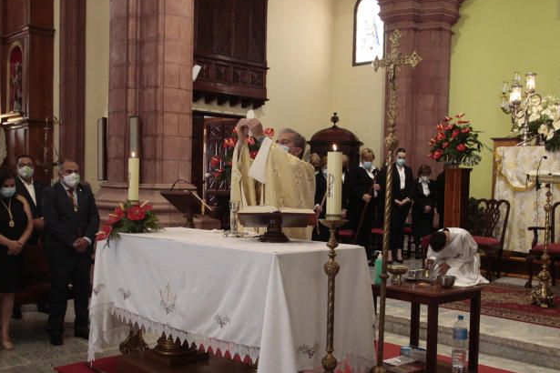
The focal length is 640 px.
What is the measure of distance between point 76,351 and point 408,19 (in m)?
8.57

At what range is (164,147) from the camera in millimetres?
8366

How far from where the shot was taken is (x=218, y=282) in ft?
11.5

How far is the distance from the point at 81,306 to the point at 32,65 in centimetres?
709

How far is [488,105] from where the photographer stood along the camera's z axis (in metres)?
12.1

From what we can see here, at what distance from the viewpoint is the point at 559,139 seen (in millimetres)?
8207

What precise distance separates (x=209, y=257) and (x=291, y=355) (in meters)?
0.78

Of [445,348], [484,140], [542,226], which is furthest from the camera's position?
[484,140]

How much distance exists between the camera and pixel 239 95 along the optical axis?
39.8ft

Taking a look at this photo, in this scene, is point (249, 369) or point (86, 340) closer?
point (249, 369)

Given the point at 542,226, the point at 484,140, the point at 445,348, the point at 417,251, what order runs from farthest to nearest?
the point at 484,140
the point at 417,251
the point at 542,226
the point at 445,348

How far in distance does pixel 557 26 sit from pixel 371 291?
9.51m

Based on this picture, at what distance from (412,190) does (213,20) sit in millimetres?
5032

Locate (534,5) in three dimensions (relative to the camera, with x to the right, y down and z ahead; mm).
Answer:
(4580, -3253, 11674)

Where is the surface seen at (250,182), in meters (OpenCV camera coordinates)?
(-0.19, -0.03, 4.34)

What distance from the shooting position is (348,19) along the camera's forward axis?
14.2 m

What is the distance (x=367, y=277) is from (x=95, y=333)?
7.02 feet

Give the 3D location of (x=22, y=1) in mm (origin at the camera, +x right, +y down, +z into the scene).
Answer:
(-4753, -3410, 12124)

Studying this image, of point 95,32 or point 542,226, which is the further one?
point 95,32

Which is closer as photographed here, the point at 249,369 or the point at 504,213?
the point at 249,369

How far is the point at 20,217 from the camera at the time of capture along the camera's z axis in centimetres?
587

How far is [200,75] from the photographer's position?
11535 mm

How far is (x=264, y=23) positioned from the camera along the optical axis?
41.9 feet
